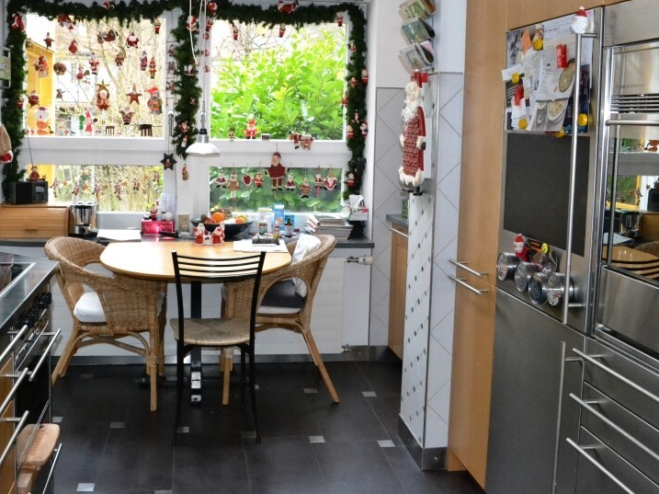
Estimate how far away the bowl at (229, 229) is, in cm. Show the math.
Edge pixels: (192, 225), (251, 227)
Actual span ~ 36.8 cm
Apparent span = sqrt((251 - 192)**2 + (227 - 225)**2) = 59 px
Focal length ~ 710 px
Distance = focal length * actual span / apparent span = 710 * 36.8 / 59 = 442.8 cm
